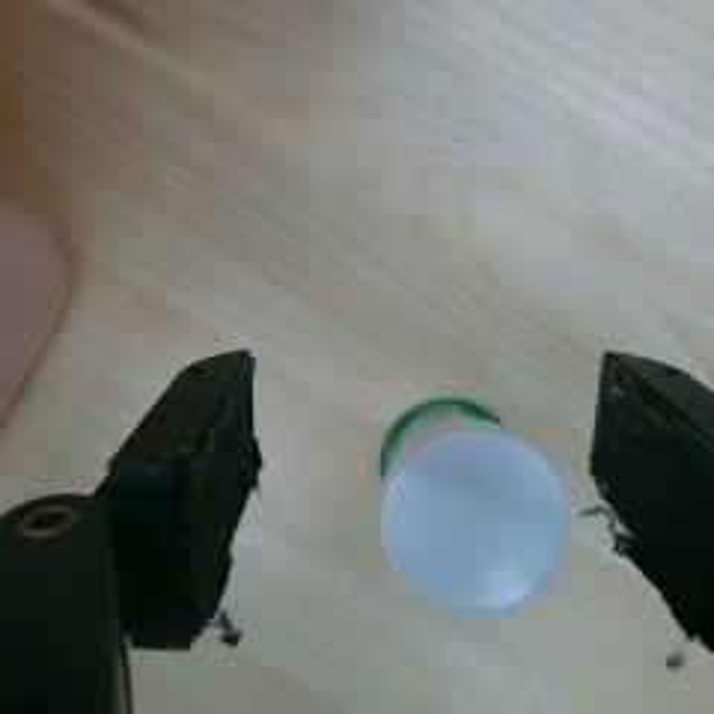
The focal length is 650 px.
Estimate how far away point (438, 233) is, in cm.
18.7
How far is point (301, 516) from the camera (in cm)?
19.3
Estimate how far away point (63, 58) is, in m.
0.183
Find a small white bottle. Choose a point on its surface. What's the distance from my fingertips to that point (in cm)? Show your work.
Where the fingertips would meet: pixel (418, 405), depth ~ 11.2 cm
Small white bottle: pixel (471, 522), depth ~ 13.5 cm
Ahead = object depth - fingertip depth = 13.5 - 11.2 = 2.3 cm
Right of the fingertips ~ 1.3 cm
Down from the fingertips ~ 2.6 cm
Distance = sqrt(ahead**2 + right**2 + down**2) = sqrt(2.3**2 + 1.3**2 + 2.6**2) = 3.7 cm
